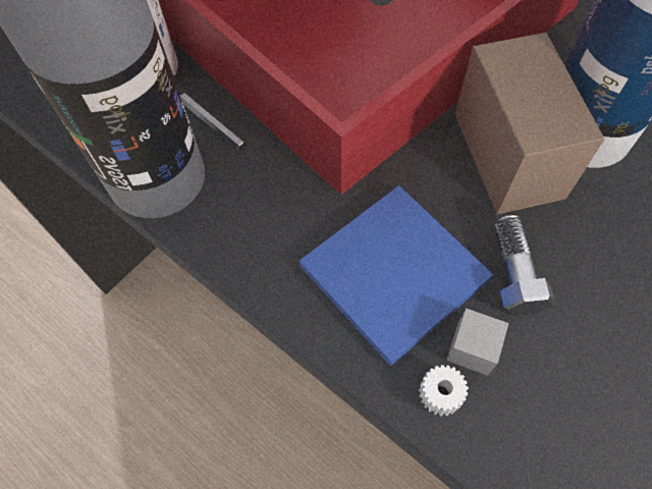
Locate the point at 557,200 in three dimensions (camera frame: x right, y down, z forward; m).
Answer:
(0.180, -0.034, 0.467)

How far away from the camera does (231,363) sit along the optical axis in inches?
50.52

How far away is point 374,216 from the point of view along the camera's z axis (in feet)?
1.490

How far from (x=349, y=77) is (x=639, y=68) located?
0.755 feet

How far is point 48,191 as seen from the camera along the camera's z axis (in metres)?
1.033

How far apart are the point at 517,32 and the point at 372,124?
0.172 m

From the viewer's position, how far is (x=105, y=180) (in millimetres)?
432

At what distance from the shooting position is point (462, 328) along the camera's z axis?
1.291 feet

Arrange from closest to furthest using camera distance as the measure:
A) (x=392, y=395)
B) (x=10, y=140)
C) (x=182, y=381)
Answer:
1. (x=392, y=395)
2. (x=10, y=140)
3. (x=182, y=381)

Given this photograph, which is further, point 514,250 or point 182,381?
point 182,381

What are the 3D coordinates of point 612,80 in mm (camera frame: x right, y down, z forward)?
(192, -110, 402)

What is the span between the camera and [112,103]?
0.352m

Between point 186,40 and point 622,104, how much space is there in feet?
1.147

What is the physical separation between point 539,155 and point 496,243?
0.081 metres

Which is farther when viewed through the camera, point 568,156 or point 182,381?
point 182,381

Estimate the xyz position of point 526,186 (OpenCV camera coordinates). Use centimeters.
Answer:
(14.4, -4.1, 43.4)

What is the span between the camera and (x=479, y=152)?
1.546ft

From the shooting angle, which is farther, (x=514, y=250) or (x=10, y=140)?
(x=10, y=140)

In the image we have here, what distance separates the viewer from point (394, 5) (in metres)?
0.562

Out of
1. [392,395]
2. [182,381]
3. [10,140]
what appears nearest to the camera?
[392,395]

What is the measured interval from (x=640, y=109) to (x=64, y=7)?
1.202ft

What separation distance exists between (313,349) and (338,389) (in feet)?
0.105

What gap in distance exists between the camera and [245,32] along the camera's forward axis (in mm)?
550
